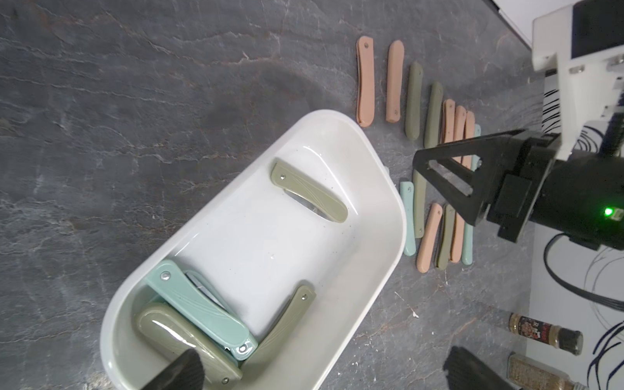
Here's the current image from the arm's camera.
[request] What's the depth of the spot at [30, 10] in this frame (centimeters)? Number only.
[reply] 18.6
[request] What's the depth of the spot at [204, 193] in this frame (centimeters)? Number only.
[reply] 23.3
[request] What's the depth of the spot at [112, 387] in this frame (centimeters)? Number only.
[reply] 19.4
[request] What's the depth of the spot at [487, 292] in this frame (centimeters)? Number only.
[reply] 47.1
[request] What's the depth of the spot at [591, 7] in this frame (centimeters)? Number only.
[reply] 15.7
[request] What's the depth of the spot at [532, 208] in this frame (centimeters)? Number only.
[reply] 17.4
